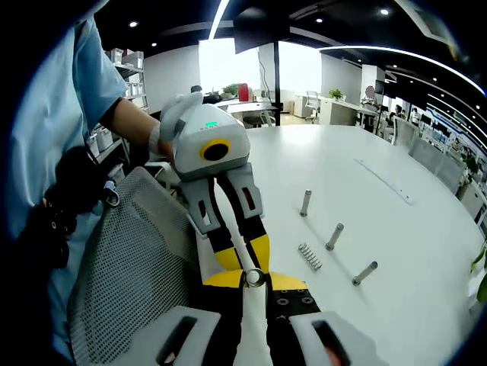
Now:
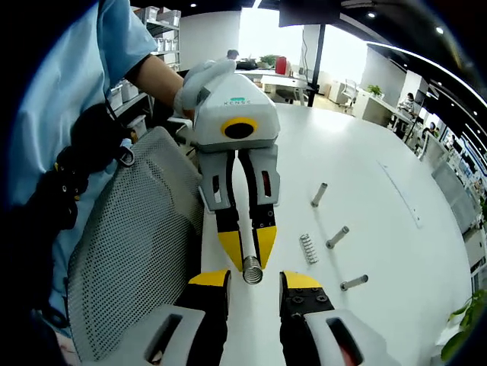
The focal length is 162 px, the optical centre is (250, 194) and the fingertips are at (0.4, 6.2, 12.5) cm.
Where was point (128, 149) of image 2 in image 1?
[112, 190]
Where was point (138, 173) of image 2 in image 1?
[125, 214]
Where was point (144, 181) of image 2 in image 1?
[133, 222]
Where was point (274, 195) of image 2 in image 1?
[258, 207]
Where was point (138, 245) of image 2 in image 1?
[136, 287]
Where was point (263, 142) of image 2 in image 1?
[238, 161]
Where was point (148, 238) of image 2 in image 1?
[145, 279]
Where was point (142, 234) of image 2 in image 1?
[139, 275]
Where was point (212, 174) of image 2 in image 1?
[197, 199]
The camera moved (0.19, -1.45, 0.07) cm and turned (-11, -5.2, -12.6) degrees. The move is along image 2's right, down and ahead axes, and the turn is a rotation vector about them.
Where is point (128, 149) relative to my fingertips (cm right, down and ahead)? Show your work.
Match in image 1: (112, 190)
Lens distortion: too large to triangulate
Depth by eye ~ 17.9 cm
Right of the camera ~ -17.7 cm
Down from the camera ~ -6.6 cm
From the fingertips = (right, down, depth) - fingertips = (-17.7, -6.6, 17.9) - (0.4, 6.2, 12.5) = (-18.1, -12.8, 5.4) cm
Would the fingertips close on that exact spot? no
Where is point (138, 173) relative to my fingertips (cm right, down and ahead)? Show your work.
Match in image 1: (125, 214)
Lens distortion: too large to triangulate
Depth by eye ~ 19.9 cm
Right of the camera ~ -16.8 cm
Down from the camera ~ -3.1 cm
From the fingertips = (right, down, depth) - fingertips = (-16.8, -3.1, 19.9) - (0.4, 6.2, 12.5) = (-17.2, -9.3, 7.4) cm
Would the fingertips close on that exact spot? no
